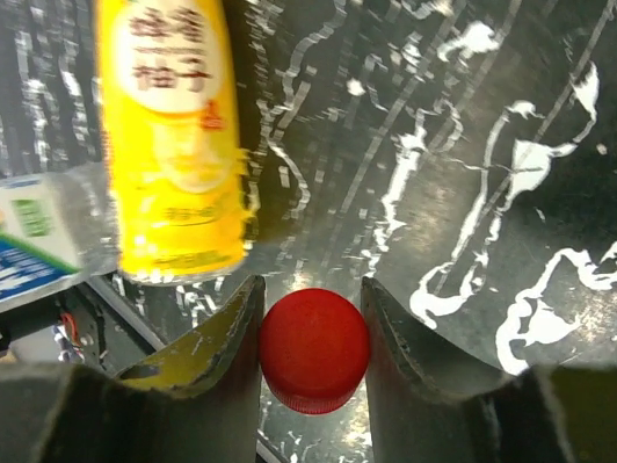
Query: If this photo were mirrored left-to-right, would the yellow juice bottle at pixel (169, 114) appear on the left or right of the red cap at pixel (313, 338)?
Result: Right.
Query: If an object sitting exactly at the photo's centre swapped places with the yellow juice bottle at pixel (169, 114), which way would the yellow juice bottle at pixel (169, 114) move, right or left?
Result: Right.
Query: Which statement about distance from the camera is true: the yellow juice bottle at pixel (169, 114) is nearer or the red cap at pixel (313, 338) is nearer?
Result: The red cap is nearer.
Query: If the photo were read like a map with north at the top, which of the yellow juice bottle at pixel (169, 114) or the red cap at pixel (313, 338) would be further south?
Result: The red cap.
